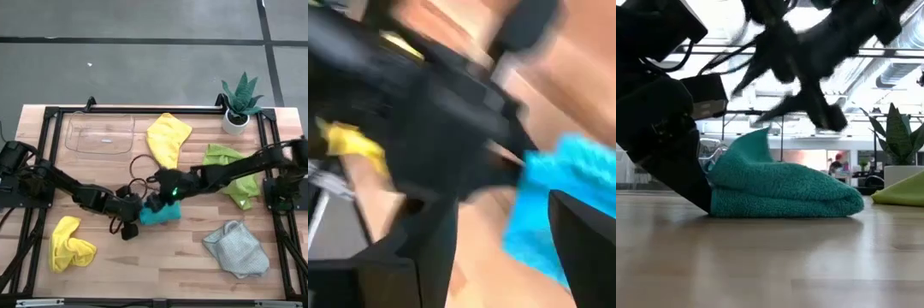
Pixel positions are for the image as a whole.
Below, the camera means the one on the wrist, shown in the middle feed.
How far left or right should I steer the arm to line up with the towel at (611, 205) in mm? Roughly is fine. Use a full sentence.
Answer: In the left-right direction, the towel at (611, 205) is displaced from the claw by 73 mm right.
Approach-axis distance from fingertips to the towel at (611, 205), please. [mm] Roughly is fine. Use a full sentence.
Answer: Only counting the approach direction, the towel at (611, 205) is forward of the fingertip plane by 58 mm.
